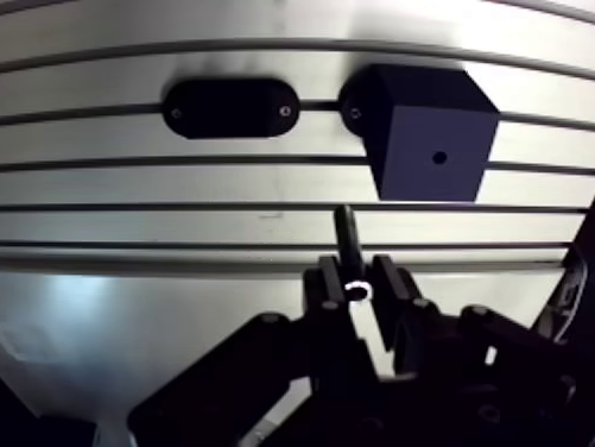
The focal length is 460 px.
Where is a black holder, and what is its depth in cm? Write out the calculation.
Pixel: (229, 106)
Edges: (159, 108), (301, 108)
Size in the image = 301 - 159 = 142 px
Real size ~ 10.7 cm
Depth = focal length * real size / size in the image = 460 * 10.7 / 142 = 34.7 cm
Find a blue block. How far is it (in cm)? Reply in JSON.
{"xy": [428, 130], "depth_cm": 27.3}
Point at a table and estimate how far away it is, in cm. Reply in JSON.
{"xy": [70, 322], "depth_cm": 51.6}
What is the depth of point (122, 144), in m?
0.364
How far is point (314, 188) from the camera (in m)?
0.393
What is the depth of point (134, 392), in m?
0.631
